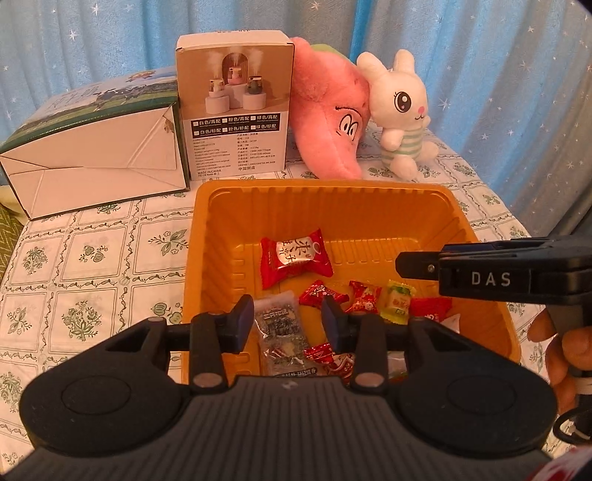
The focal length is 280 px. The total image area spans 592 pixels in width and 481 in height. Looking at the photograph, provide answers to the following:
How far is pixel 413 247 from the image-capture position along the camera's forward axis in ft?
1.001

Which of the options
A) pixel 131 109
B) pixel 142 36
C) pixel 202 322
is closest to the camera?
pixel 202 322

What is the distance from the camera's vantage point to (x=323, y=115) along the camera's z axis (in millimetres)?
344

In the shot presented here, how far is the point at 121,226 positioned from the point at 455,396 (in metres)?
0.349

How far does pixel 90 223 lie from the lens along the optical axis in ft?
0.958

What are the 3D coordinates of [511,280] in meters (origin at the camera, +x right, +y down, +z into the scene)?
(0.103, 0.022, 0.096)

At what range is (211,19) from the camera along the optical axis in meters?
0.429

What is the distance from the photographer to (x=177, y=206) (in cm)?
32.5

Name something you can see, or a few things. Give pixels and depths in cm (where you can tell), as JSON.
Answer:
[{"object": "white rabbit plush", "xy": [401, 110], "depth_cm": 32.7}, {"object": "humidifier box", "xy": [236, 107], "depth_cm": 29.9}, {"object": "clear grey-printed snack packet", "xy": [279, 333]}, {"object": "pink starfish plush", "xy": [329, 122], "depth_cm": 34.5}, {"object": "orange tray", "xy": [326, 192], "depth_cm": 26.2}, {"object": "larger red-and-white snack packet", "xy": [296, 261], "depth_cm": 24.6}]

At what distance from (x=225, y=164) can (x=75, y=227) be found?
0.225 m

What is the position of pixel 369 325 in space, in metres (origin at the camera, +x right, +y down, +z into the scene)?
(0.028, 0.032, 0.089)

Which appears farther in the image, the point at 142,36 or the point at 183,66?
the point at 142,36

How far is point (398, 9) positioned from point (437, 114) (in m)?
0.328

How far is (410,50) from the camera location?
440 mm

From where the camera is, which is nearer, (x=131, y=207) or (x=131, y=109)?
(x=131, y=109)

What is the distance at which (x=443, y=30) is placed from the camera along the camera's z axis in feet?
1.401

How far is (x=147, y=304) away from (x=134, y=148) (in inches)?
7.00

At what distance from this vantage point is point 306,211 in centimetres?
27.2
